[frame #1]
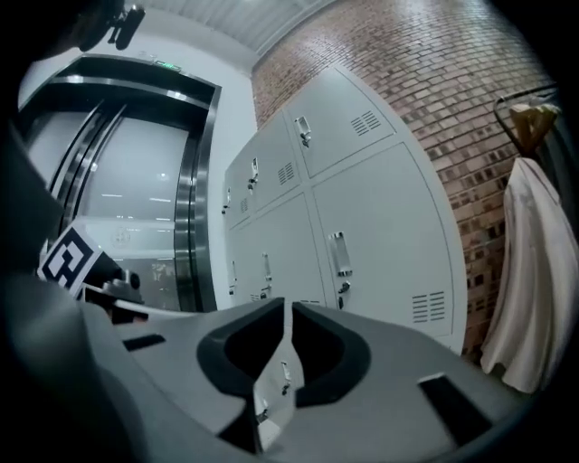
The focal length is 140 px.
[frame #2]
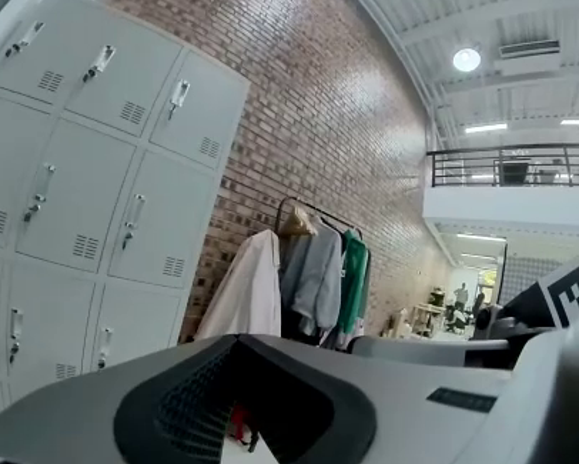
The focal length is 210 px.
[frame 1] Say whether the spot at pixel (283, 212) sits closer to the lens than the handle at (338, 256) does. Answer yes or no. No
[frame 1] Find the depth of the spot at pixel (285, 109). 48.3 cm
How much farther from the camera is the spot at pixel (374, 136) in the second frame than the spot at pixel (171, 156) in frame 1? 177.8 cm
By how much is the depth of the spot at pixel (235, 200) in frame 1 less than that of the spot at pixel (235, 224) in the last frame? 57.2 cm
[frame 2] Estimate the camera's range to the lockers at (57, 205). 37.6 cm
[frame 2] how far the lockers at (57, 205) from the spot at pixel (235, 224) 96.3 cm
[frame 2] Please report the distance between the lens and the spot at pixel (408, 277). 409.7 cm
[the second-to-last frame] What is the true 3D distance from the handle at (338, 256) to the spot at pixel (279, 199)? 28.1 cm
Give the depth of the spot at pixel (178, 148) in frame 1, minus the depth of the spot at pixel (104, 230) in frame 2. 38.7 cm
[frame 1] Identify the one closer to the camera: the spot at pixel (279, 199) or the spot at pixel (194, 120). The spot at pixel (279, 199)
